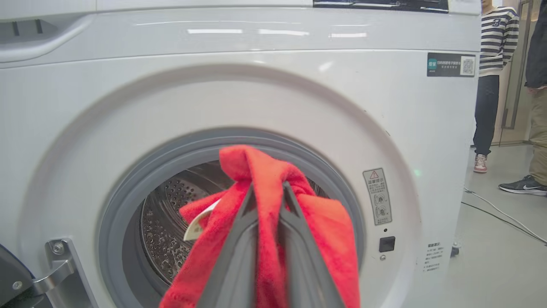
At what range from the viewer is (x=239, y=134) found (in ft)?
0.72

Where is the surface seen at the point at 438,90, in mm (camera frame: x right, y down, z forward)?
(179, -81, 220)

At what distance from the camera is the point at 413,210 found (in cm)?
24.6

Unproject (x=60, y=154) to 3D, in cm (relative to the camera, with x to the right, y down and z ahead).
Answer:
(-20.1, -0.9, 18.7)

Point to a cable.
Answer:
(499, 210)

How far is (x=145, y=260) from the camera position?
0.962 ft

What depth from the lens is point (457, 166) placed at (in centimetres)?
23.9

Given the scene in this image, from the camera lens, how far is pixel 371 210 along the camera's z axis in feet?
0.80

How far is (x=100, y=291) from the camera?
0.774 feet

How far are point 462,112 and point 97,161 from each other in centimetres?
39.4

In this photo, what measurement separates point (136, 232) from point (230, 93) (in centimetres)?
22.2

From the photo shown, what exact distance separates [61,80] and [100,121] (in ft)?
0.14

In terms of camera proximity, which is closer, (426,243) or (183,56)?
(183,56)

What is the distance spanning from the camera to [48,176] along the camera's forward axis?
190 mm

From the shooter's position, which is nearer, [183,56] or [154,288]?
[183,56]

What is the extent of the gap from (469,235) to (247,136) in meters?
1.38

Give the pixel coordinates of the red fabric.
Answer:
(256,170)

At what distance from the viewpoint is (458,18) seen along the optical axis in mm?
206
